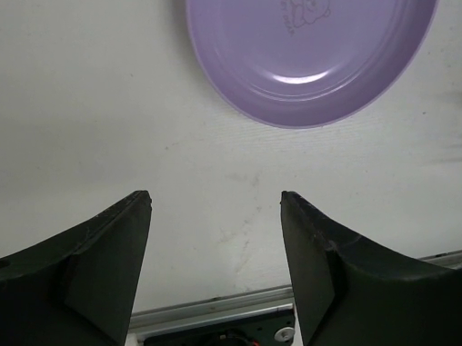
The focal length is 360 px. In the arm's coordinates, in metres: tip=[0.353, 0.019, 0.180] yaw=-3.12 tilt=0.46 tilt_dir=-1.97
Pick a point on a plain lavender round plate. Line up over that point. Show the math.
Plain lavender round plate: at (306, 24)
Going straight down, the gripper lands at: (180, 90)
Offset right in the image ~ 0.103 m
Offset up in the image ~ 0.049 m
Image right, in the arm's axes = (cos(yaw), sin(yaw)) = (cos(-3.12), sin(-3.12)) = (-1.000, -0.022)
Image up, in the arm's axes = (-sin(yaw), cos(yaw)) = (0.022, -1.000)
Move = offset right * image right + offset up * image up = 0.103 * (-1.000, -0.022) + 0.049 * (0.022, -1.000) = (-0.102, -0.051) m
Target = tip + move = (0.353, 0.019) + (-0.102, -0.051) = (0.251, -0.032) m
Length of the move = sqrt((-0.102)**2 + (-0.051)**2) = 0.114 m
Lined up before the move (within 0.02 m)? 0.114 >= 0.02, so no
